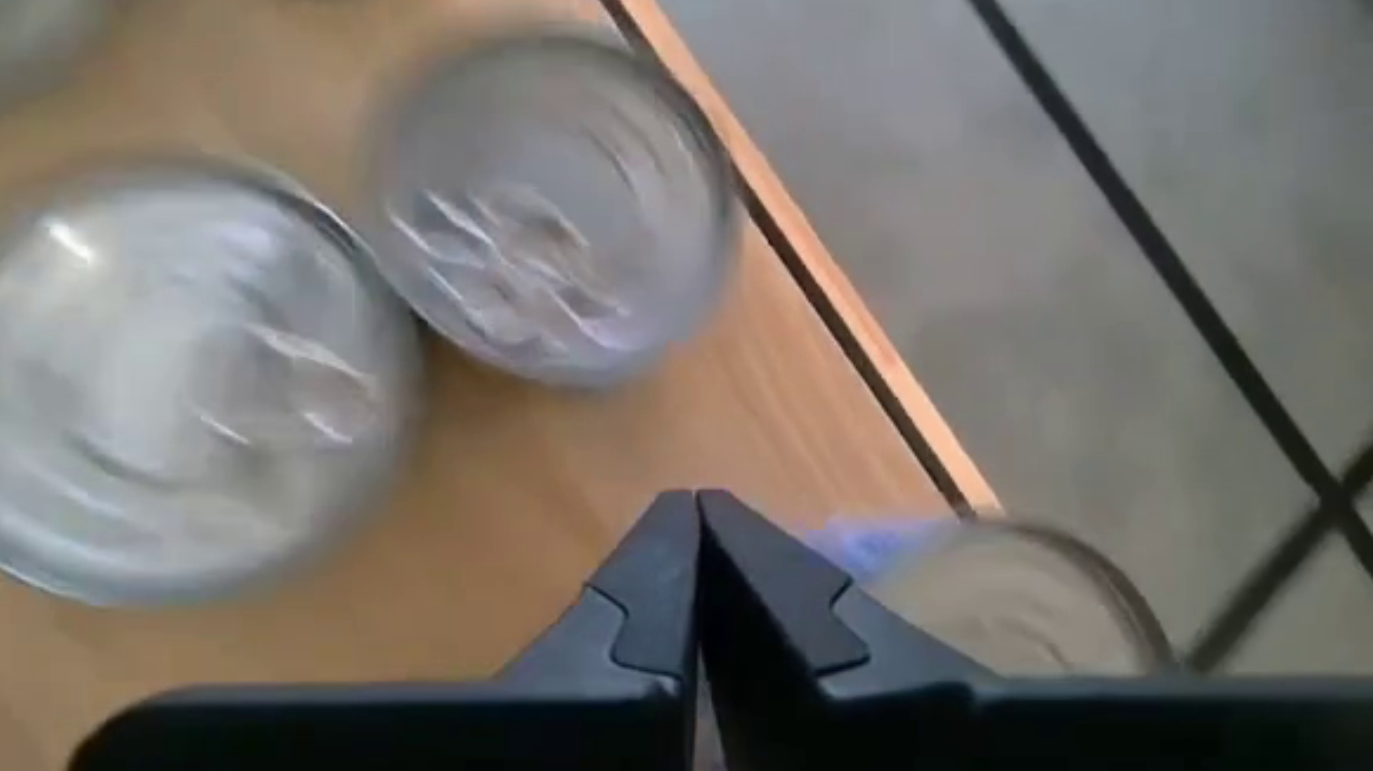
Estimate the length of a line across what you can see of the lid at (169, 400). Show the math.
Real size ≈ 9.6 cm
Edges: (58, 193), (261, 573)
Size in pixels = √((261 − 58)² + (573 − 193)²) = 431 px
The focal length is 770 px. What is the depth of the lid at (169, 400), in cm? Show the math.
Depth = focal length × real size / size in pixels = 770 × 9.6 / 431 = 17.2 cm
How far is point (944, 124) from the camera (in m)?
1.415
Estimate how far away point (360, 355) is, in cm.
18.3
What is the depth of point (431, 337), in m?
0.189
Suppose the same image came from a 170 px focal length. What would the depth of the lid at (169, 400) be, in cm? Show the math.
Depth = focal length × real size / size in pixels = 170 × 9.6 / 431 = 3.8 cm
